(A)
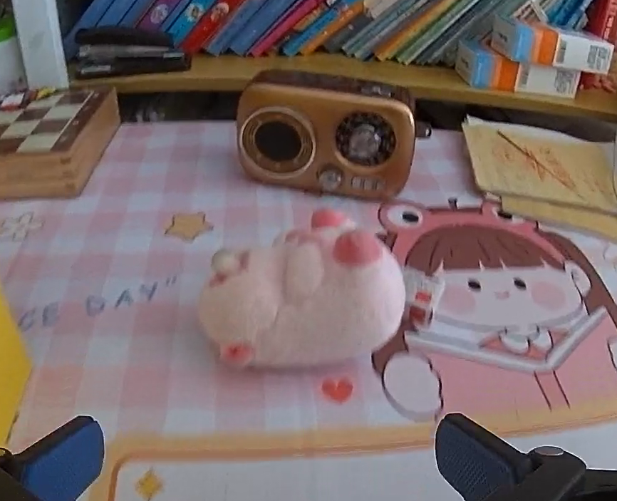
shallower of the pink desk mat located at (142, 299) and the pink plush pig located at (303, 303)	The pink plush pig
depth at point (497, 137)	52.5cm
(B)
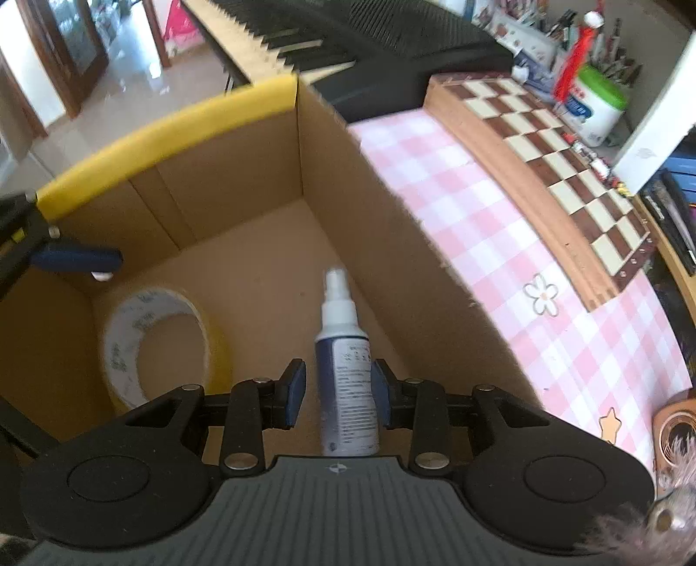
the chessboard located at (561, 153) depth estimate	25.6cm
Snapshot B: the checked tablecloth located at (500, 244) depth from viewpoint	26.0cm
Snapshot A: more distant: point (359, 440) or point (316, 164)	Point (316, 164)
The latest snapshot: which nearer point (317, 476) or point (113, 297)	Point (317, 476)
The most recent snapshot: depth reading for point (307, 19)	38.9cm
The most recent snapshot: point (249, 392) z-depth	8.6cm
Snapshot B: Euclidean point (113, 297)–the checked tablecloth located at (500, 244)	33.7cm
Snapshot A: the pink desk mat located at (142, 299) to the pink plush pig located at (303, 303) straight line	12.8cm
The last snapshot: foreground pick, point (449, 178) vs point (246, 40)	Point (449, 178)
